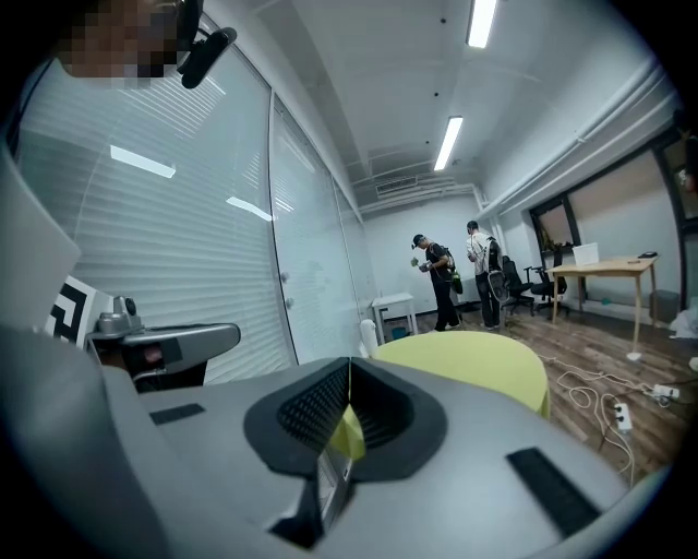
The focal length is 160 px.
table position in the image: [469, 366]
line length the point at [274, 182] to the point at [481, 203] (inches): 156.2
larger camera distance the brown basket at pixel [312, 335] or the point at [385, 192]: not in this picture
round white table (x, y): not in frame
